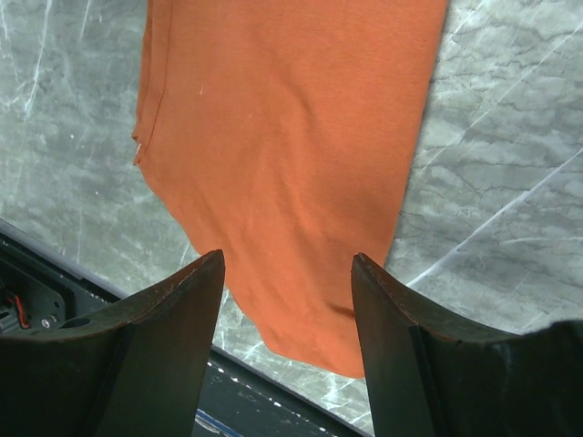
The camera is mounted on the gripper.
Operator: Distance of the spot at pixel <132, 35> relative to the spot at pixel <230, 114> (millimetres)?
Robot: 82 millimetres.
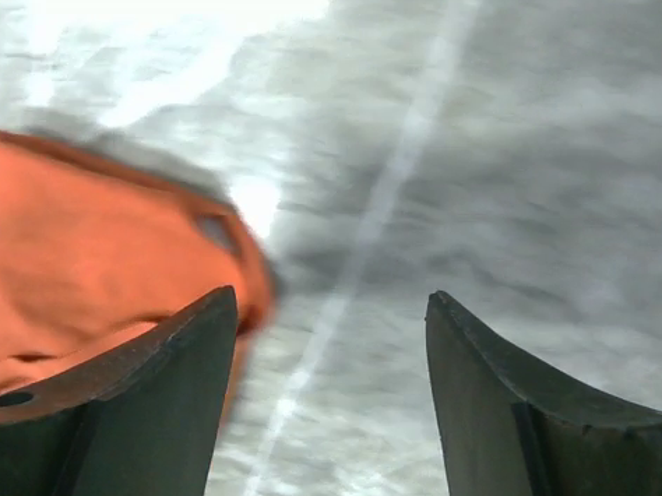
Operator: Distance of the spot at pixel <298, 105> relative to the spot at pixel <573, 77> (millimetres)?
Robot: 72 millimetres.
